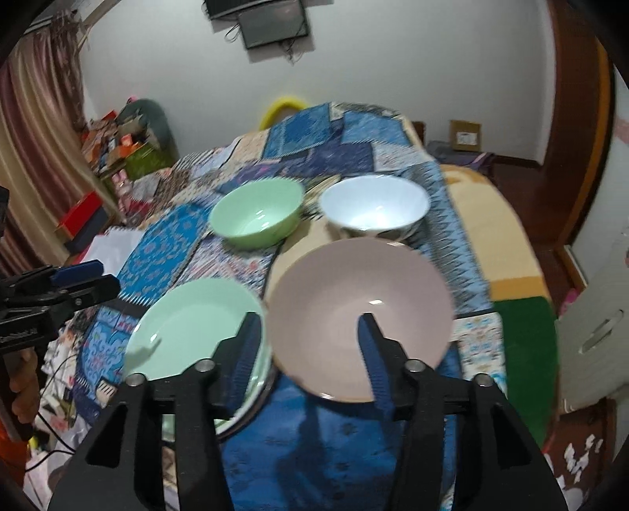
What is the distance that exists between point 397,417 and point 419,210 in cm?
27.3

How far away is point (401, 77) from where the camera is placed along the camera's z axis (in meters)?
1.120

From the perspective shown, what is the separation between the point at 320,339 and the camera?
22.9 cm

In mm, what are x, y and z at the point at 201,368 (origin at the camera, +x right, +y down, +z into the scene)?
(-35, 36, 71)

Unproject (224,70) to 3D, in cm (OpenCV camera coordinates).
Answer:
(-54.1, -124.7, 115.4)

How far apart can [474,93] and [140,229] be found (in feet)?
6.746

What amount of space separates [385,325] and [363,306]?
1.27 inches

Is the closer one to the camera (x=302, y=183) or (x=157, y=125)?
(x=302, y=183)

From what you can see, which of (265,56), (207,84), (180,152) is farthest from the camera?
(180,152)

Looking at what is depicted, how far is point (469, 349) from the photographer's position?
0.173 m

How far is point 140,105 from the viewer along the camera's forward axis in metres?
1.191

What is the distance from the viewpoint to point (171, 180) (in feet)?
3.237

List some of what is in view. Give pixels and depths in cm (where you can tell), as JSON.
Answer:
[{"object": "table", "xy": [507, 220], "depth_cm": 24.8}, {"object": "white bowl", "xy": [374, 206], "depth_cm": 35.2}, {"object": "green bowl", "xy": [258, 214], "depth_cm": 39.4}, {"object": "pink plate", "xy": [358, 315]}, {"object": "cardboard box", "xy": [466, 136], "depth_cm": 106.8}]

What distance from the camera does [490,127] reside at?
1.214m

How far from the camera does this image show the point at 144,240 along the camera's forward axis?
44.6cm

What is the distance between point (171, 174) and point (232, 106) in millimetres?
745

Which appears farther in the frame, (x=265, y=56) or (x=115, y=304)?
(x=265, y=56)

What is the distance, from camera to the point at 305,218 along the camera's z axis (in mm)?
368
